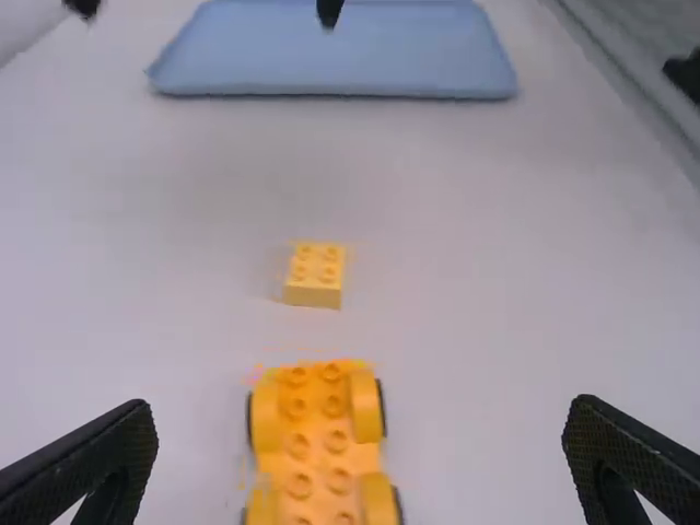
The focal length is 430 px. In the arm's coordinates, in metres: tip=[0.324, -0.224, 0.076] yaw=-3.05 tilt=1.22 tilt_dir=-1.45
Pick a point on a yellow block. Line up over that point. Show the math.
Yellow block: at (314, 278)
Going straight down, the gripper lands at: (375, 516)
Offset right in the picture ≈ -0.034 m
Offset up in the picture ≈ 0.127 m
Picture right, in the arm's axes = (cos(yaw), sin(yaw)) = (cos(-3.05), sin(-3.05)) = (-0.996, -0.091)
Picture up, in the arm's axes = (-sin(yaw), cos(yaw)) = (0.091, -0.996)
Move = offset right × picture right + offset up × picture up = -0.034 × (-0.996, -0.091) + 0.127 × (0.091, -0.996) = (0.045, -0.123) m
New position = tip + move = (0.324, -0.224) + (0.045, -0.123) = (0.369, -0.347) m
Distance to move = √(0.045² + (-0.123)²) = 0.131 m
Already lined up (within 0.02 m)? 0.131 ≥ 0.02, so no
